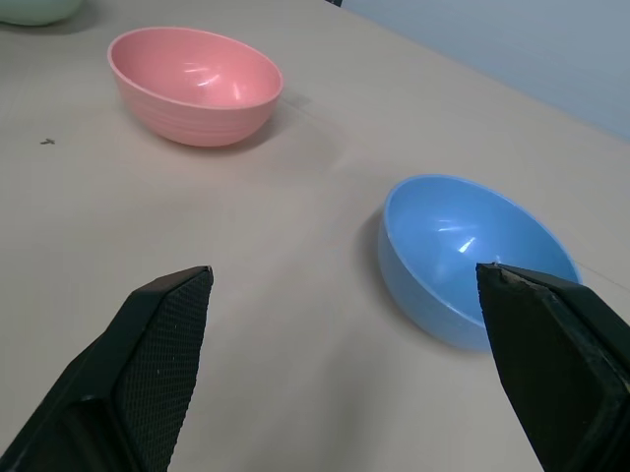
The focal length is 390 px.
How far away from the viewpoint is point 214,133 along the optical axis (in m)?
0.289

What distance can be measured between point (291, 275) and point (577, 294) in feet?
0.631

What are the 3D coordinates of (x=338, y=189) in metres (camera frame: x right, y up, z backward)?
(0.024, 0.039, -0.327)

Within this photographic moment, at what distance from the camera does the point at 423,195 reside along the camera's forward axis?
282 mm

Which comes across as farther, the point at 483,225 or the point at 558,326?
the point at 483,225

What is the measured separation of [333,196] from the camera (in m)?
0.320

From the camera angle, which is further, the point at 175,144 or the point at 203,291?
the point at 175,144

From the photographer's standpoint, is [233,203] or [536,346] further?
[233,203]

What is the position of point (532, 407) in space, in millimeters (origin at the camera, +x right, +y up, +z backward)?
(43, -33, -74)

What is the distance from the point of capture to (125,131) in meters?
0.304

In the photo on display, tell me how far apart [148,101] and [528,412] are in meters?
0.275

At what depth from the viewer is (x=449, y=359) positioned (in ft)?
0.775

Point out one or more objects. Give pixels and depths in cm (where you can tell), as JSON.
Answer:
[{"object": "pink bowl", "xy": [195, 86], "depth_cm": 34.6}, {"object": "blue bowl", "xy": [472, 258]}]

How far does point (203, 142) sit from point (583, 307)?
274mm

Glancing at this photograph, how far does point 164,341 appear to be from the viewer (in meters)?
0.072

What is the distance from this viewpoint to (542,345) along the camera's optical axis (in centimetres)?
7.1

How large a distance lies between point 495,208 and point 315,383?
7.30 inches

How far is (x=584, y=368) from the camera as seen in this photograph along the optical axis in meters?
0.061
